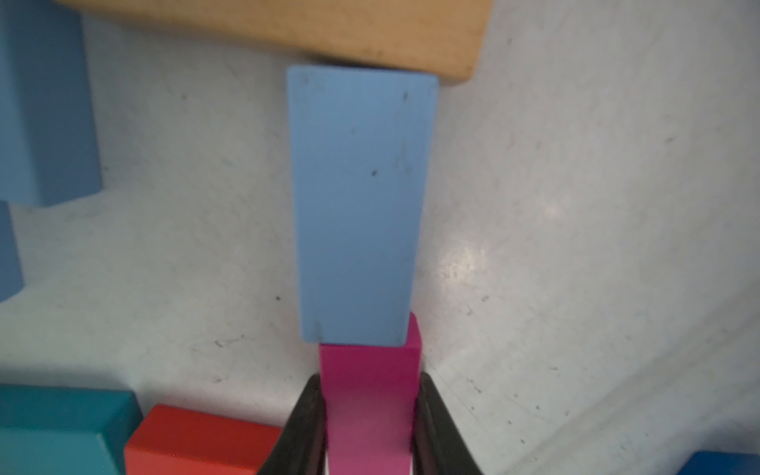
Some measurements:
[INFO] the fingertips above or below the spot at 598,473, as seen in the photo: Above.
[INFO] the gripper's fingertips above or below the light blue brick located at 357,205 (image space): Below.
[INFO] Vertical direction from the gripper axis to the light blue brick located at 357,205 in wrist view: Up.
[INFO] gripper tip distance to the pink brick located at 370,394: 0.018 meters.
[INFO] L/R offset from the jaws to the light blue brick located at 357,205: Left by 0.004 meters.
